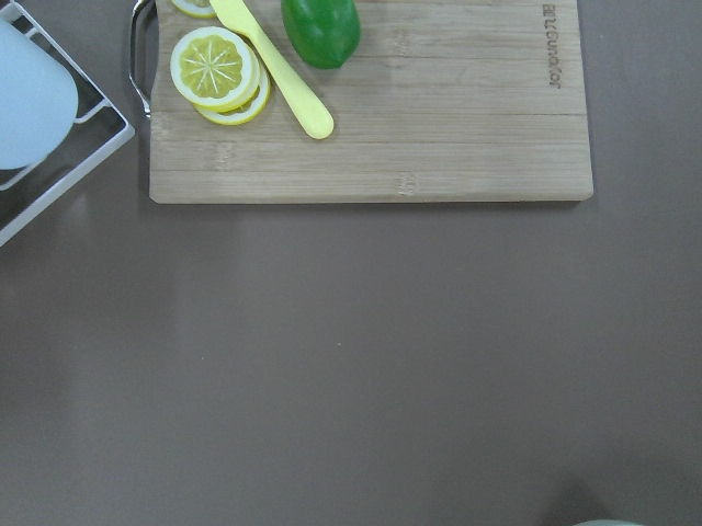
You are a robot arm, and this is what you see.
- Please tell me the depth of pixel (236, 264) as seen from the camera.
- about 38 cm
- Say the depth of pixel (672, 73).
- about 42 cm
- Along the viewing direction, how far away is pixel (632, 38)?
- about 42 cm
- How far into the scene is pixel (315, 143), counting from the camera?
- about 38 cm
